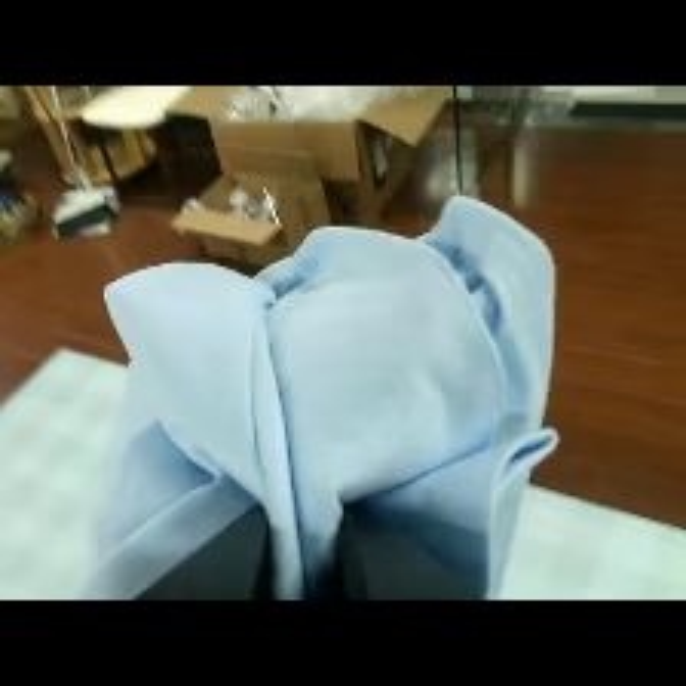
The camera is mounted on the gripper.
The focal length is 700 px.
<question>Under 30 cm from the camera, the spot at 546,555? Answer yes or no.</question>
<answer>No.</answer>
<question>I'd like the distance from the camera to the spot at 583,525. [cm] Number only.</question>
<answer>67.1</answer>
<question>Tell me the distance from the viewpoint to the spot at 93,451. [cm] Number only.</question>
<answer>87.9</answer>
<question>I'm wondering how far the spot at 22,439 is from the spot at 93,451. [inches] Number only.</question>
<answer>4.5</answer>
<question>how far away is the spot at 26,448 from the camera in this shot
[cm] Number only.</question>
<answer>91.1</answer>
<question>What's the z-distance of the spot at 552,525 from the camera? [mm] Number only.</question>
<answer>677</answer>
